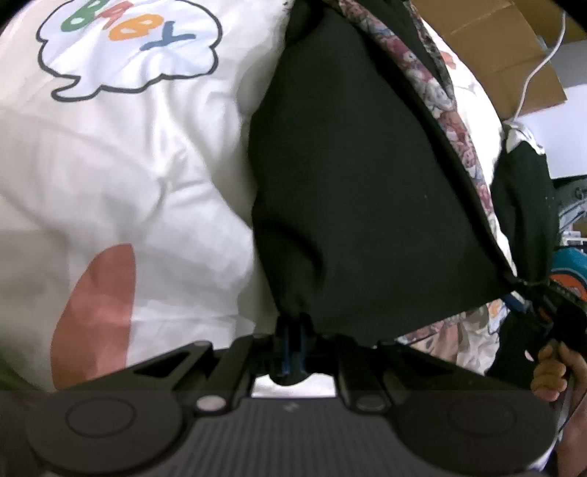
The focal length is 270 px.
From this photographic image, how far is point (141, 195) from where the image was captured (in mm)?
133

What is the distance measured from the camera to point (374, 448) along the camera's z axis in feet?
0.15

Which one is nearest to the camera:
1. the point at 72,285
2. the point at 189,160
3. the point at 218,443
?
the point at 218,443

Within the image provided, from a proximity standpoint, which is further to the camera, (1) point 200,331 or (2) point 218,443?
(1) point 200,331

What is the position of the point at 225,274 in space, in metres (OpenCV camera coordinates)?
(-0.038, 0.008, 0.155)

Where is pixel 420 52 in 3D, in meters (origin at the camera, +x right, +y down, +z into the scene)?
(0.171, -0.274, 0.246)

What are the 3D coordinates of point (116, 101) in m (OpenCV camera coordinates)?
(-0.108, -0.098, 0.119)

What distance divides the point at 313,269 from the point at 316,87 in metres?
0.12

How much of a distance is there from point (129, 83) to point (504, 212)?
0.49 meters

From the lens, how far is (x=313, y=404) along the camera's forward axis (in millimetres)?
61

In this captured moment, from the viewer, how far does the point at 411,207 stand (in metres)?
0.20

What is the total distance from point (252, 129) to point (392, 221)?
0.12 metres

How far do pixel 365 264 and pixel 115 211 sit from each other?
16.5cm

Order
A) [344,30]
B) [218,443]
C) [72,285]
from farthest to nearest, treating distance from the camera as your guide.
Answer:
[344,30], [72,285], [218,443]

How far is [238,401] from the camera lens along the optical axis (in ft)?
0.20

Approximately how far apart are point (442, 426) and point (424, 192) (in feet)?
0.67

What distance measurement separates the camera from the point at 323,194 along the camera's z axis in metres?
0.16

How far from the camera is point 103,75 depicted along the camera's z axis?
0.364 feet

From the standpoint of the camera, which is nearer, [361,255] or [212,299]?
[212,299]

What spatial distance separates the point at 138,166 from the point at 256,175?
0.232 feet

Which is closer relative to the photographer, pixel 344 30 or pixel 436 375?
pixel 436 375

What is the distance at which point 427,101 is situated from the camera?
19.5cm

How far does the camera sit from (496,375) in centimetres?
34.1
